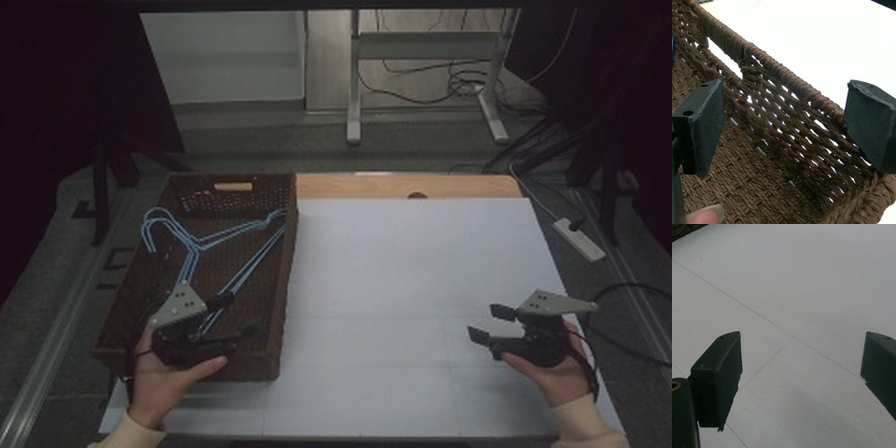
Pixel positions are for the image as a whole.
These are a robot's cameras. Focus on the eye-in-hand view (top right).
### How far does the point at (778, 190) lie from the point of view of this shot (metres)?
0.206 m

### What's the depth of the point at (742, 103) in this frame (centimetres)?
21.6 cm

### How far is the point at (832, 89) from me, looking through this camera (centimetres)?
32.2 cm

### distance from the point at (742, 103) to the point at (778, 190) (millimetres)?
99 mm

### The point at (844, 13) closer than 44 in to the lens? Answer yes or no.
yes

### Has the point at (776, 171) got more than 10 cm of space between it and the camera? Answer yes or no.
yes

